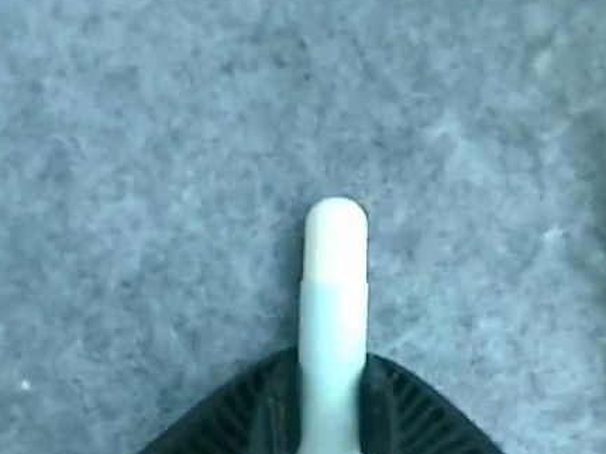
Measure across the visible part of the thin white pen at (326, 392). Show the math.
Physical size ~ 1.0 cm
Edges: (300, 392), (358, 393)
Size in pixels = sqrt((358 - 300)**2 + (393 - 392)**2) = 58 px
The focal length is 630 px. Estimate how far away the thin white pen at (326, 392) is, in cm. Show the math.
Distance from the camera = focal length * physical size / size in pixels = 630 * 1.0 / 58 = 10.9 cm
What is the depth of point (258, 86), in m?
0.118
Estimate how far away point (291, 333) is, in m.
0.119
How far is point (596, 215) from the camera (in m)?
0.125
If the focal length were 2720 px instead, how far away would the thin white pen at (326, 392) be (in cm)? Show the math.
Distance from the camera = focal length * physical size / size in pixels = 2720 * 1.0 / 58 = 46.9 cm
